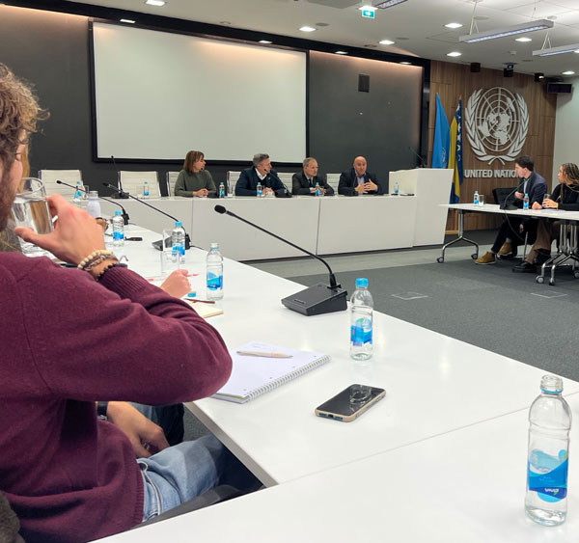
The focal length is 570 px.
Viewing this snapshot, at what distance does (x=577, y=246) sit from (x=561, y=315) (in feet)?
6.72

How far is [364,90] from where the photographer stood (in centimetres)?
945

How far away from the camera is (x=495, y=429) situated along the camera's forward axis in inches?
43.7

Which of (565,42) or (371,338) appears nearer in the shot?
(371,338)

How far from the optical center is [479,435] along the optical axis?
3.56 ft

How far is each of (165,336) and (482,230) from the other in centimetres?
1086

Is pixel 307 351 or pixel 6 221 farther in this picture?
pixel 307 351

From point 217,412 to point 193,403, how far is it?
0.07 m

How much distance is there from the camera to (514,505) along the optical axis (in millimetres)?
853

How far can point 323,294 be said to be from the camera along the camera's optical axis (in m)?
2.07

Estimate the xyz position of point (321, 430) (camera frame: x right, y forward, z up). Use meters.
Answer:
(0.06, 1.12, -0.31)

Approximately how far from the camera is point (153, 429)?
4.70 feet

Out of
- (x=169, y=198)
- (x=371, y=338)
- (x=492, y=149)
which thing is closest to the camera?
(x=371, y=338)

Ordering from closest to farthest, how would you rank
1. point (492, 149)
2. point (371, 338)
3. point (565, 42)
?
point (371, 338)
point (565, 42)
point (492, 149)

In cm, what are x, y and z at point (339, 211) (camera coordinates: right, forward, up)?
(62, 714, 74)

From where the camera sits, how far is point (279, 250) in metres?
6.96

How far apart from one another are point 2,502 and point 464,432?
792 millimetres

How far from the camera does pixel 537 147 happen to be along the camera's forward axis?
11.8m

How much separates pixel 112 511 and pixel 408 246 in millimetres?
7279

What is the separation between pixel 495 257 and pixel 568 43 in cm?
410

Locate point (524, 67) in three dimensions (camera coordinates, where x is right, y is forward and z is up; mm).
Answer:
(4385, 10719, 3799)

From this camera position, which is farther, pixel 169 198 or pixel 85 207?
pixel 169 198

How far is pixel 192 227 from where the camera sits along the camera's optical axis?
6.36 metres
